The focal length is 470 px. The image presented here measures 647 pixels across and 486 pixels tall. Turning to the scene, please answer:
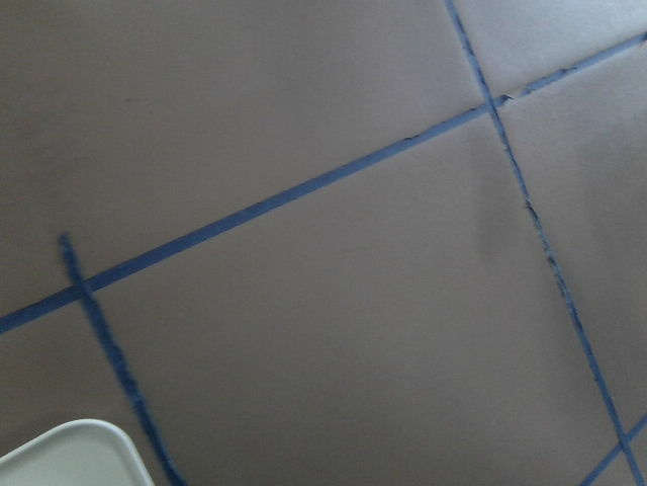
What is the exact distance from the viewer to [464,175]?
1.494 feet

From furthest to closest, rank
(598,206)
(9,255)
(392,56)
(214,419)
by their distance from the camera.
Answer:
(598,206) > (392,56) > (214,419) > (9,255)

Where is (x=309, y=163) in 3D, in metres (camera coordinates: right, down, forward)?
(-0.012, -0.068, 0.390)

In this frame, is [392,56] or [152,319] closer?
[152,319]

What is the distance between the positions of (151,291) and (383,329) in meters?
0.19

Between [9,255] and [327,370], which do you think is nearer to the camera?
[9,255]

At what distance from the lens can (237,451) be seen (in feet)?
1.13

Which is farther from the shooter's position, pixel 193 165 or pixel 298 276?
pixel 298 276

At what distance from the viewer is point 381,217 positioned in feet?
1.35

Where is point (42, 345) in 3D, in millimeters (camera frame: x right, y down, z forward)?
(-180, 64, 301)

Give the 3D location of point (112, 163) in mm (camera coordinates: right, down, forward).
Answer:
(-147, -57, 328)

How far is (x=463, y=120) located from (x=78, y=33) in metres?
0.34

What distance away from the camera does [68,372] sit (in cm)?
30.5

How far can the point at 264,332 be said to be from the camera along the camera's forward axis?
1.183 ft

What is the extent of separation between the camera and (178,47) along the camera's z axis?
35.5 centimetres

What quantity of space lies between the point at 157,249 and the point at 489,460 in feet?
1.15

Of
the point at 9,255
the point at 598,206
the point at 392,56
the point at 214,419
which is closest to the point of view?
the point at 9,255

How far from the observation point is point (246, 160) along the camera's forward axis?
368mm

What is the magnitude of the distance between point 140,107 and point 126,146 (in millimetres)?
30

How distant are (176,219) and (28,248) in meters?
0.09

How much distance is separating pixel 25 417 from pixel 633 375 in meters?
0.58

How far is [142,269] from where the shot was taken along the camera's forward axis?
1.081 feet

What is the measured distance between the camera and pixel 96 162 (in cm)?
32.4
